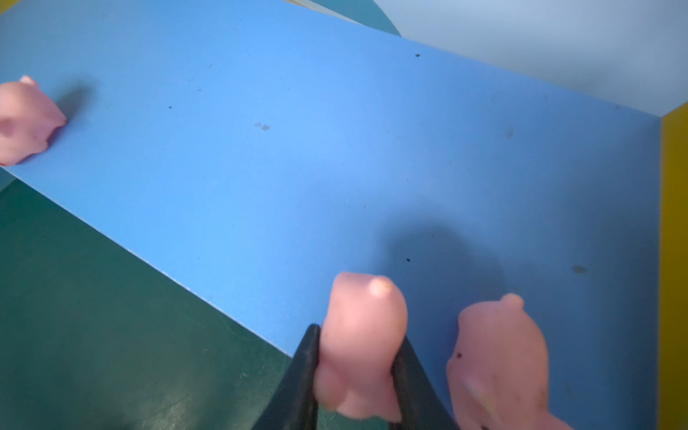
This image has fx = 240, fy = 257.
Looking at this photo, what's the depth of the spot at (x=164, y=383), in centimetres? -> 22.9
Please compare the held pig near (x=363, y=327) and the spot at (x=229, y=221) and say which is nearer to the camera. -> held pig near (x=363, y=327)
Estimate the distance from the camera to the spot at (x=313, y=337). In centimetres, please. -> 8.2
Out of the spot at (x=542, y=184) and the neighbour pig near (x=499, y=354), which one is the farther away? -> spot at (x=542, y=184)
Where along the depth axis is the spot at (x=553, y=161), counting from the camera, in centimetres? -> 13.9
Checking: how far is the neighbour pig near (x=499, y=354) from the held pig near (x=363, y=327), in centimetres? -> 5.2
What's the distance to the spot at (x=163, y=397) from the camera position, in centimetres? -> 22.5
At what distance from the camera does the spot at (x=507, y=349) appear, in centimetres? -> 8.6
